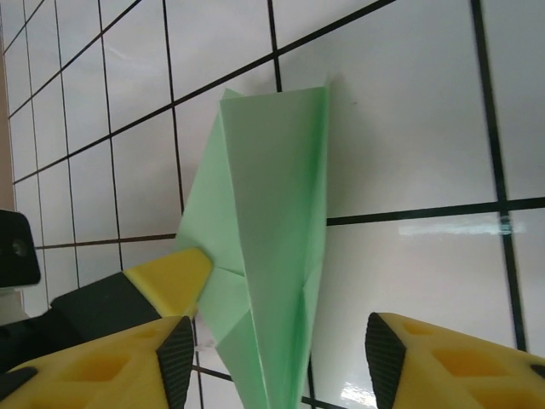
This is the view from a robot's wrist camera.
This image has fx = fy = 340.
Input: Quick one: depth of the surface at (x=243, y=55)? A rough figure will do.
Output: 21 cm.
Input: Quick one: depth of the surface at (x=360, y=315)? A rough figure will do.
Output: 17 cm.
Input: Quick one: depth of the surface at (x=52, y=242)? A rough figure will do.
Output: 42 cm.
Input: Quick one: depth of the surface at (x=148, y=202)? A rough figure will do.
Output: 28 cm.
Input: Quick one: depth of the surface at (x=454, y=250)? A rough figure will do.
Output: 14 cm.
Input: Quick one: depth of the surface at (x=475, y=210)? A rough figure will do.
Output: 14 cm.
